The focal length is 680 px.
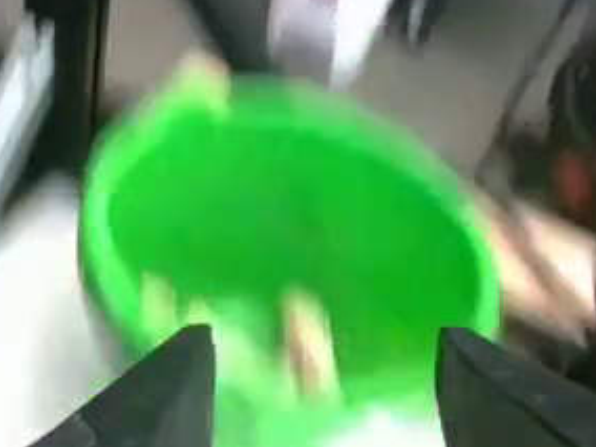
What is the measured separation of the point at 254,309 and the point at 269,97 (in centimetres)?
11.6

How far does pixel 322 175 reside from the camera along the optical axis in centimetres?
31.3

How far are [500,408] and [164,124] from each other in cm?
22.4

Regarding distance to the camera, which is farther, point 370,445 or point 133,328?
point 370,445

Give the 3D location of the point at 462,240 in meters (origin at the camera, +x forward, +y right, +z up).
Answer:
(0.288, 0.068, -0.007)

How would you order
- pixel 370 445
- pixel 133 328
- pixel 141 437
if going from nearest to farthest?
pixel 141 437, pixel 133 328, pixel 370 445

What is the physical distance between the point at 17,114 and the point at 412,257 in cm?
21.7

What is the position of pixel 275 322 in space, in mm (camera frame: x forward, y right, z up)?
(363, -12, -52)

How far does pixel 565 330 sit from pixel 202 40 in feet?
0.921

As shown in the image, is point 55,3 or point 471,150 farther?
point 471,150

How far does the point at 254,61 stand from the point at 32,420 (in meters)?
0.198

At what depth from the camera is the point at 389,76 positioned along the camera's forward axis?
2181mm

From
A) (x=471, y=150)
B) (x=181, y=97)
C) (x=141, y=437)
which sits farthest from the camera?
(x=471, y=150)

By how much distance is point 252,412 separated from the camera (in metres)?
0.218

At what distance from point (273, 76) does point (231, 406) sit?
168 millimetres

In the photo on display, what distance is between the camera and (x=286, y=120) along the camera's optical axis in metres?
0.303

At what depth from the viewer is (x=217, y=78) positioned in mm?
321

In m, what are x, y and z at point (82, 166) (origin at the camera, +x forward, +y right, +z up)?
(0.402, -0.129, 0.034)

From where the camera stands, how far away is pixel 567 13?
247.6 cm

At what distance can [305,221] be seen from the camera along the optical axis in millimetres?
326

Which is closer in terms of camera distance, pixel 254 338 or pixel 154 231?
pixel 154 231

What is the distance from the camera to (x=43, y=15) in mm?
339

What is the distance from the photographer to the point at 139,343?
0.209 meters
